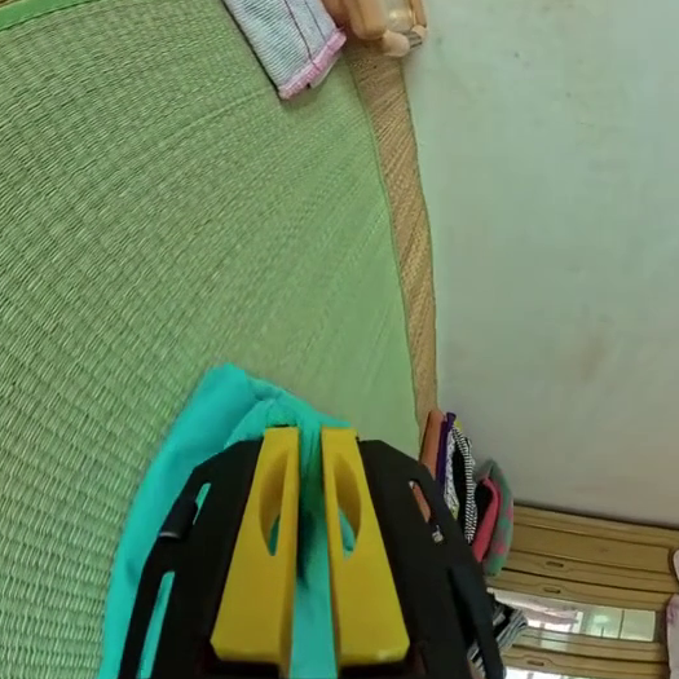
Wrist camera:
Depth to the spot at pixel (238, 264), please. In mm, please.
It's roughly 321mm from the lens.
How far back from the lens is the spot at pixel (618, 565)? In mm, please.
The camera is 1787mm from the spot at pixel (618, 565).
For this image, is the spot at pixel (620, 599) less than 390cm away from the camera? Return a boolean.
True
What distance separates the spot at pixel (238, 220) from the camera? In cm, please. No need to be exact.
The camera is 32cm from the spot at pixel (238, 220).
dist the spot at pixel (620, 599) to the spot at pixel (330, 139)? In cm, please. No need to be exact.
About 297cm, straight-line.
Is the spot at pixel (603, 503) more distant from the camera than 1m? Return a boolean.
True
